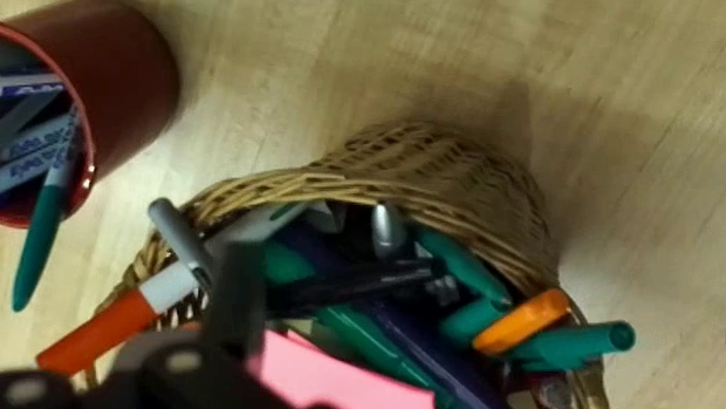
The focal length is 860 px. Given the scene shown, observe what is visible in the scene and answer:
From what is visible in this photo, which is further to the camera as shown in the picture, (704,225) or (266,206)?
(704,225)

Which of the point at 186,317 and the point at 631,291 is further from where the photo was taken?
the point at 631,291

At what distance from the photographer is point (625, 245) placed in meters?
0.383

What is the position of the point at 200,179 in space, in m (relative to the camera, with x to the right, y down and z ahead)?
(-0.082, -0.013, 0.430)

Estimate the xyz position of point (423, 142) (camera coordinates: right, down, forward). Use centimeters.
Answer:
(2.5, -2.6, 35.4)

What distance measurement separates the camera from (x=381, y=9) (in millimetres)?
367

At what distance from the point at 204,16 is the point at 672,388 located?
0.912 ft

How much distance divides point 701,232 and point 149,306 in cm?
23.2

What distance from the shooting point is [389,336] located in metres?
0.284

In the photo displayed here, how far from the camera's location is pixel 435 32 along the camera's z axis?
0.365 metres

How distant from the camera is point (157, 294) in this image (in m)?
0.303

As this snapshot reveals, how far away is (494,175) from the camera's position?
0.350m

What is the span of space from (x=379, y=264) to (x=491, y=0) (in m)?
0.143

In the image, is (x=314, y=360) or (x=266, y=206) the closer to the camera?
(x=314, y=360)

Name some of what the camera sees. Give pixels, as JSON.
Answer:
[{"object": "basket", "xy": [467, 176]}]

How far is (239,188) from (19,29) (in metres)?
0.119

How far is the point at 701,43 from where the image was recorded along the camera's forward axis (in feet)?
1.108

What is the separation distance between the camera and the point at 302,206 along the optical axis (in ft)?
1.053
